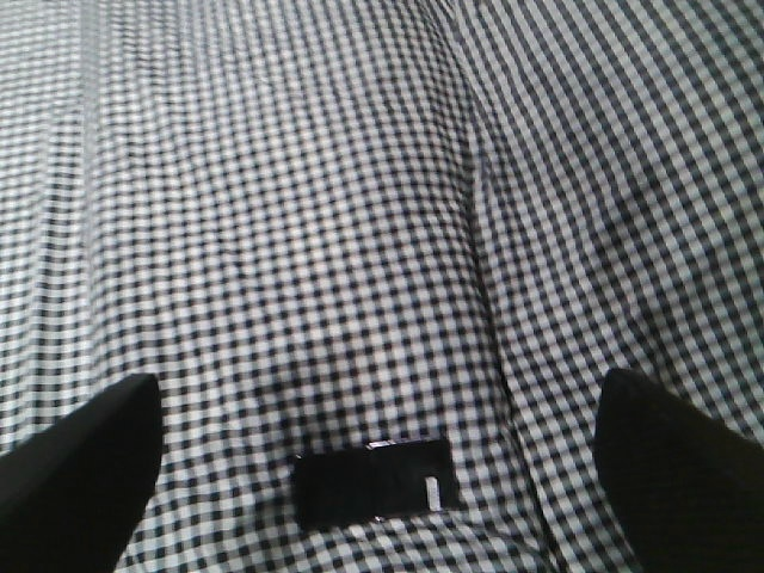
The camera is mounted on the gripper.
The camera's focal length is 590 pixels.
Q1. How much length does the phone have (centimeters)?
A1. It's 16.1 centimeters long.

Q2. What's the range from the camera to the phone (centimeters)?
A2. The depth is 57.9 centimeters.

